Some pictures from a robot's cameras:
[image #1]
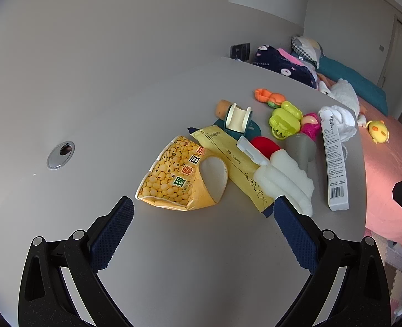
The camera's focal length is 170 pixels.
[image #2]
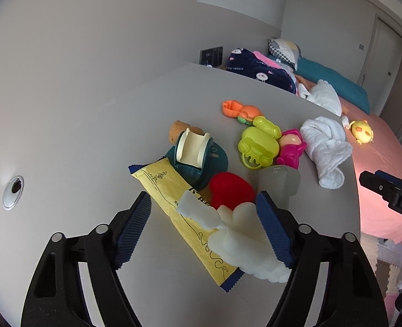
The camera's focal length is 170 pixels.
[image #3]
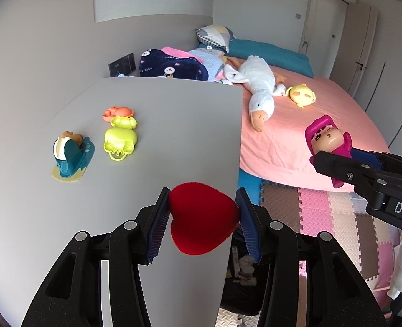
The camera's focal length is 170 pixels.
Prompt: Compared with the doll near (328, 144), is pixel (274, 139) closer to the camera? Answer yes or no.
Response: no

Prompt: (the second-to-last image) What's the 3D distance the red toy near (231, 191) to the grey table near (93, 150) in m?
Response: approximately 0.197 m

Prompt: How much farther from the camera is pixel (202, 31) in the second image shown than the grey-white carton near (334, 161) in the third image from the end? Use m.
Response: 0.260 m

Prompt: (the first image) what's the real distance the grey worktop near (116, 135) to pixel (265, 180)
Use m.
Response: approximately 0.230 m

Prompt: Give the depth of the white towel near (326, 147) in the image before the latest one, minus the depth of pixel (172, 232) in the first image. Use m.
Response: 0.033 m

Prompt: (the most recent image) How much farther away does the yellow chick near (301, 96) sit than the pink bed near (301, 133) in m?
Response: approximately 0.148 m

